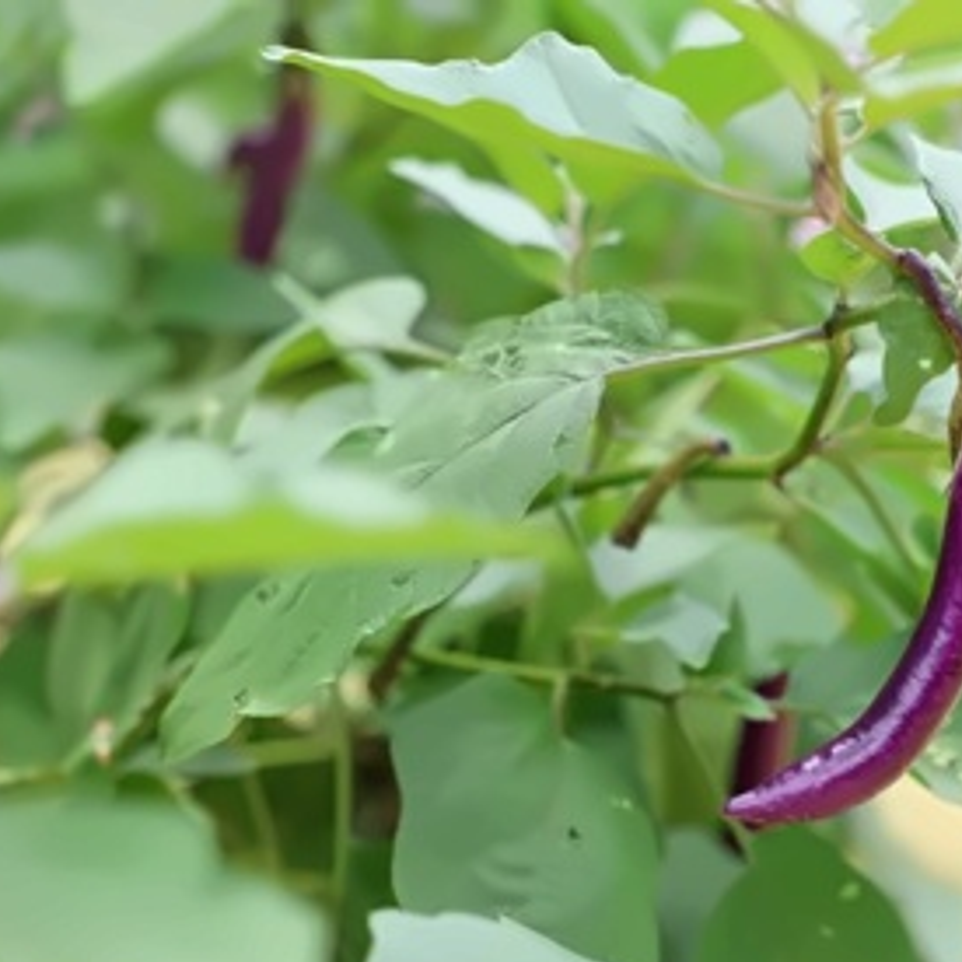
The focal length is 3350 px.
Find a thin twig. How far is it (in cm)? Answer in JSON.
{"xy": [341, 802], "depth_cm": 120.7}
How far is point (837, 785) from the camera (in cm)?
93.7
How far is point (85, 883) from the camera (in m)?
0.679
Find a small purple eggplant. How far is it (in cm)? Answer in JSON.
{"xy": [914, 669], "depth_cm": 93.5}
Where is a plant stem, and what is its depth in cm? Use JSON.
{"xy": [729, 351], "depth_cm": 97.9}
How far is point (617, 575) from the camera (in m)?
1.147
